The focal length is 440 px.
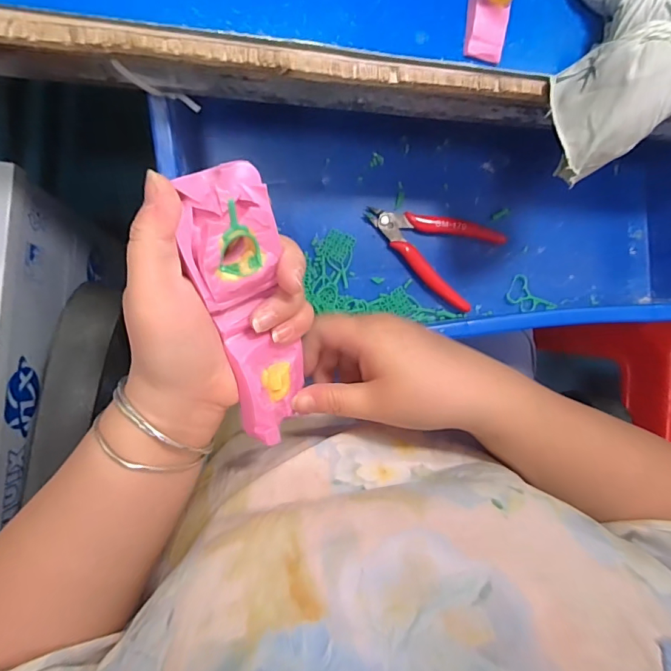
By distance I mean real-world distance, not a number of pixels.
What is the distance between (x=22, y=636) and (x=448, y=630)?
212 mm

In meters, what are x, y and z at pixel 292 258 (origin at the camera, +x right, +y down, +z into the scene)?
(-0.022, -0.039, 0.223)

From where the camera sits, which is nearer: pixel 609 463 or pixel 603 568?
pixel 603 568

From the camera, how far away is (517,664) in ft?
0.561

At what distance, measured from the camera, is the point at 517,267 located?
1.326 ft

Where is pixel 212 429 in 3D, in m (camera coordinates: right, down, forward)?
(-0.068, 0.052, 0.242)

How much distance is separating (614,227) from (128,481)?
17.46 inches

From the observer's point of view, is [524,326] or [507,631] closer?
[507,631]

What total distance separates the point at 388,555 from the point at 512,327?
0.676ft

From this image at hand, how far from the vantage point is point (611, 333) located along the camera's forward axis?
64.4cm

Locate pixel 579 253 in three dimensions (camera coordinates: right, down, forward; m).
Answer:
(0.226, -0.076, 0.409)

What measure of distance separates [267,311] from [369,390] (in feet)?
0.248

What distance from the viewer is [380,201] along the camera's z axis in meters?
0.383

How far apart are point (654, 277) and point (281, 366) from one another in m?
0.367

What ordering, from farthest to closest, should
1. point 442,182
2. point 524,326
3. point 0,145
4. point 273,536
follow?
1. point 0,145
2. point 442,182
3. point 524,326
4. point 273,536

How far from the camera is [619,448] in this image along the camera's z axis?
27.7 centimetres

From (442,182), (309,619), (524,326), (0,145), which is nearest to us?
(309,619)

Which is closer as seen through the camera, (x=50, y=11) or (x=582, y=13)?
(x=50, y=11)

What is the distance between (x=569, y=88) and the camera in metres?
0.243

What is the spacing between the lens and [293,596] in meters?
0.181

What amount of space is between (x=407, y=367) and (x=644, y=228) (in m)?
0.313

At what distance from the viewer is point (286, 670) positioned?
0.163 m

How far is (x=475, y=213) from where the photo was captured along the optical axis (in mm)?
394
